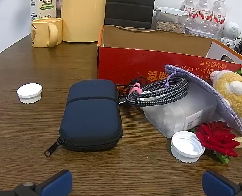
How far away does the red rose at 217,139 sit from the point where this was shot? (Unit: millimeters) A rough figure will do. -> ~214 mm
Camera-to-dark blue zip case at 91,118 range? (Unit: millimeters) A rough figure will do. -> ~233 mm
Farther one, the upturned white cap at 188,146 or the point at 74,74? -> the point at 74,74
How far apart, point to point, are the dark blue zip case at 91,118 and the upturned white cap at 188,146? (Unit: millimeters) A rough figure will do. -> ~114 mm
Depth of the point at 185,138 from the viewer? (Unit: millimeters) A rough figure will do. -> ~226 mm
